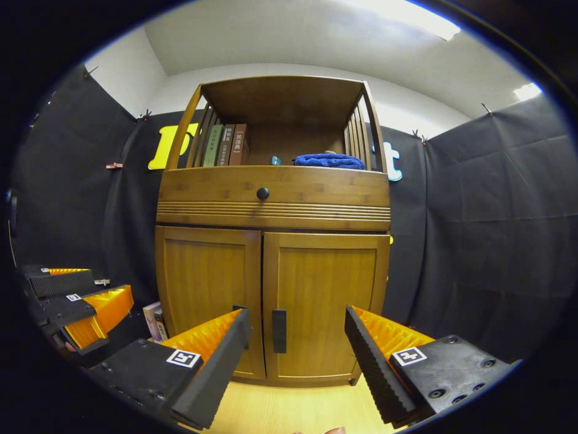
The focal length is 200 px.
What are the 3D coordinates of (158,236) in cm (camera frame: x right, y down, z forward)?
(-30.3, 4.8, 38.4)

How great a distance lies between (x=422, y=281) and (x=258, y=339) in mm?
1114

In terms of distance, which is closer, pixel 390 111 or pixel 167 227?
pixel 167 227

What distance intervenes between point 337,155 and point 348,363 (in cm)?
61.6

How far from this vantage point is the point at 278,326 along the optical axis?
34.7 centimetres

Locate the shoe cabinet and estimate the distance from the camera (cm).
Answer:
(273,241), 37.3 cm

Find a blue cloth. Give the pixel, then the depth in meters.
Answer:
[329,160], 0.476 meters

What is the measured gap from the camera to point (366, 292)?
362 mm

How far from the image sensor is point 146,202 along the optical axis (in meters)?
0.82

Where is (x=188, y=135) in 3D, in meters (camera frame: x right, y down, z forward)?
(-0.533, -0.490, 0.859)

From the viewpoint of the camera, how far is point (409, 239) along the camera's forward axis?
100.1cm

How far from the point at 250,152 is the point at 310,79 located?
40.8 cm

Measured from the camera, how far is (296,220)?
14.93 inches

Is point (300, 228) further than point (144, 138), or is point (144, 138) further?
point (144, 138)

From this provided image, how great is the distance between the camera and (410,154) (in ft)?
3.49

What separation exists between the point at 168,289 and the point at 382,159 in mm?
613

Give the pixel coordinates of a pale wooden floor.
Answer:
(270,413)

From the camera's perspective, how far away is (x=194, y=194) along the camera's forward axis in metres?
0.40

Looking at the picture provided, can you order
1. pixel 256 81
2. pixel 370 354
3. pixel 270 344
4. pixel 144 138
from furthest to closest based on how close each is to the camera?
pixel 144 138 → pixel 256 81 → pixel 270 344 → pixel 370 354

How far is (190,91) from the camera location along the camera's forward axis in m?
1.03
